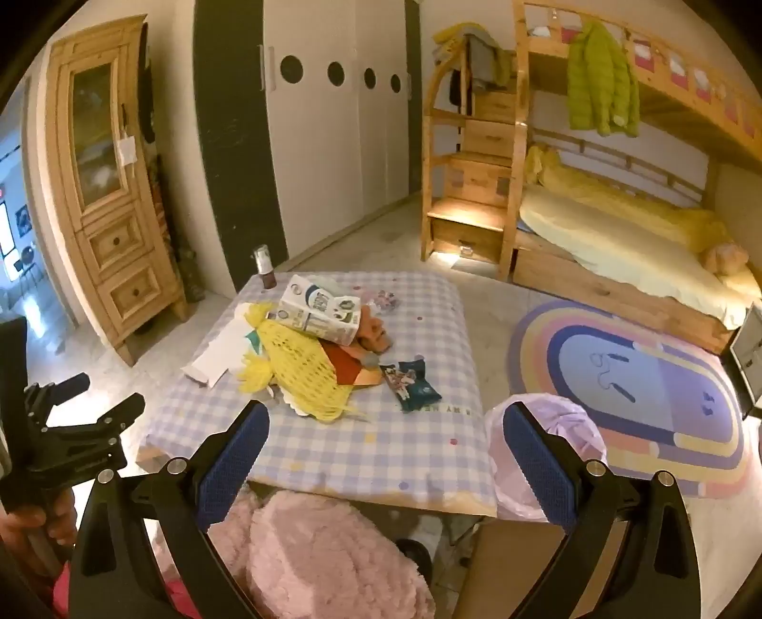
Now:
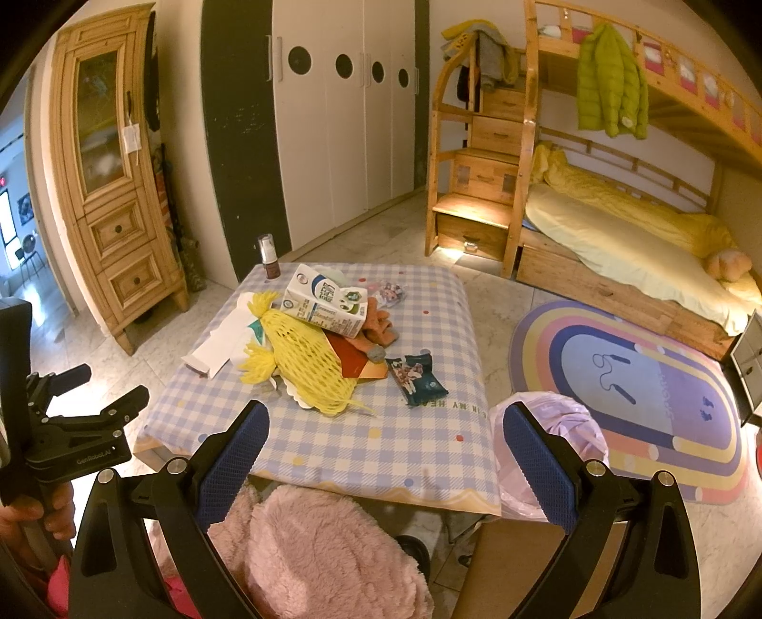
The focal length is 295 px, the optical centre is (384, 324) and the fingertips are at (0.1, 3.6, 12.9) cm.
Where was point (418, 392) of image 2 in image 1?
[411, 398]
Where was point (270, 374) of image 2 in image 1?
[267, 383]
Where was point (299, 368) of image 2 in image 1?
[295, 376]
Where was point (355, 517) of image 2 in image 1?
[353, 520]
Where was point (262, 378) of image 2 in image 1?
[260, 387]
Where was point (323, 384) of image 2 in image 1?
[318, 392]
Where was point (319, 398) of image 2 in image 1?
[315, 405]
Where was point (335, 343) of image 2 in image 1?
[329, 351]
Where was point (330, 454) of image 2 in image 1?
[327, 460]
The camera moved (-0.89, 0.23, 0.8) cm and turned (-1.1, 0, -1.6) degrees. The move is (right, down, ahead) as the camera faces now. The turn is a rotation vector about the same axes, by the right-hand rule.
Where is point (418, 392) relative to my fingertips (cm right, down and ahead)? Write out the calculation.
In image 1: (411, 398)
Lens distortion: small
Corrected for the turn = (411, 398) rotated by (1.1, 0, 1.6) degrees = (409, 393)
Parallax in x = 409 - 418 = -9 px, too small to triangulate
Depth ≈ 34.2 cm
Right of the camera ≈ 4.0 cm
Down from the camera ≈ 8.1 cm
From the fingertips = (right, down, depth) - fingertips = (4.0, 8.1, 34.2) - (0.1, 3.6, 12.9) = (3.9, 4.5, 21.3) cm
Is that point where the fingertips would close? no
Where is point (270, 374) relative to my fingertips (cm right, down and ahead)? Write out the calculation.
In image 1: (267, 383)
Lens distortion: small
Corrected for the turn = (267, 383) rotated by (1.1, 0, 1.6) degrees = (266, 374)
Parallax in x = 266 - 270 = -4 px, too small to triangulate
Depth ≈ 32.9 cm
Right of the camera ≈ -13.7 cm
Down from the camera ≈ 6.0 cm
From the fingertips = (right, down, depth) - fingertips = (-13.7, 6.0, 32.9) - (0.1, 3.6, 12.9) = (-13.8, 2.4, 20.0) cm
Is that point where the fingertips would close? no
